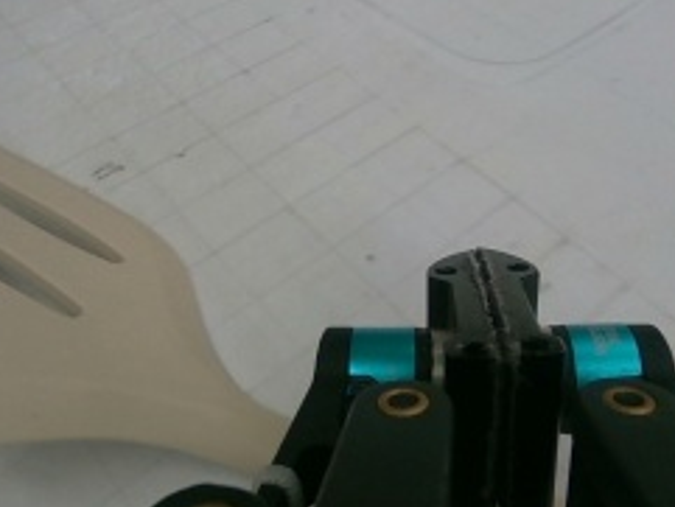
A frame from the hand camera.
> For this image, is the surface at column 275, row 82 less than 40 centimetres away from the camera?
yep
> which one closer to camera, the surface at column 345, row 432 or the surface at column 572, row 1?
the surface at column 345, row 432
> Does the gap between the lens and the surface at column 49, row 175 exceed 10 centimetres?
yep
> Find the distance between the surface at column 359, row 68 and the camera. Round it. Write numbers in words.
twenty-one centimetres
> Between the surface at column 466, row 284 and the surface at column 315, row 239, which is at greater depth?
the surface at column 315, row 239
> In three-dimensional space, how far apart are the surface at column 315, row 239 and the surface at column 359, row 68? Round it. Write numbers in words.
seven centimetres
